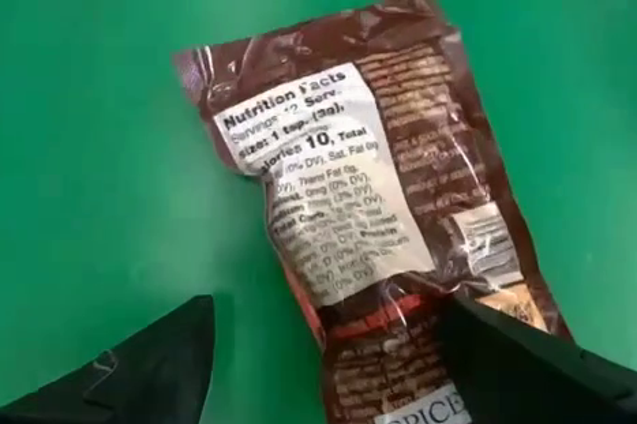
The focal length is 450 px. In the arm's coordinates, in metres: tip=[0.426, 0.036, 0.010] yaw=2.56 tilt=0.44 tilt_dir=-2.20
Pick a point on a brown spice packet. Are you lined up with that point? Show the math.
Brown spice packet: pixel (375, 233)
Going straight down, the gripper lands at: (340, 317)
Gap right in the image ≈ 0.008 m
Gap up in the image ≈ 0.020 m
Image right, in the arm's axes = (cos(yaw), sin(yaw)) = (cos(2.56), sin(2.56)) = (-0.836, 0.549)
Image up, in the arm's axes = (-sin(yaw), cos(yaw)) = (-0.549, -0.836)
Move = gap right × image right + gap up × image up = 0.008 × (-0.836, 0.549) + 0.020 × (-0.549, -0.836) = (-0.018, -0.012) m
Target = tip + move = (0.426, 0.036) + (-0.018, -0.012) = (0.408, 0.024) m
Distance to move = √((-0.018)² + (-0.012)²) = 0.022 m
Lined up (within 0.02 m)? 0.022 ≥ 0.02, so no
